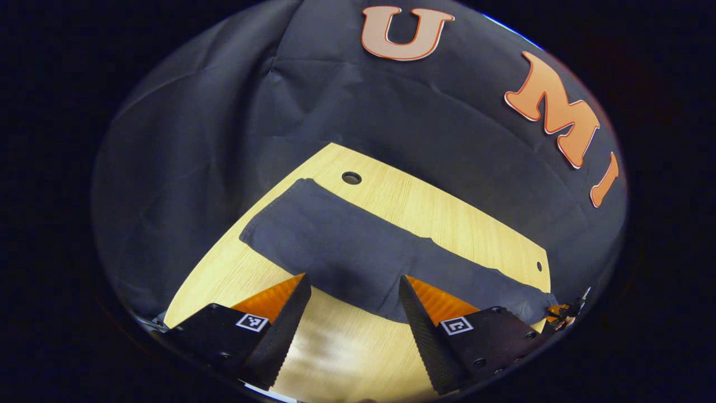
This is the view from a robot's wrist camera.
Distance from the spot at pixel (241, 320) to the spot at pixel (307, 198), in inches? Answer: About 13.7 in.
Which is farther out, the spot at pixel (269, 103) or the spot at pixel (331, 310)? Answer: The spot at pixel (269, 103).
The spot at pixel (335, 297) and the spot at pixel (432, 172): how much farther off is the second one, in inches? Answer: About 12.5 in.
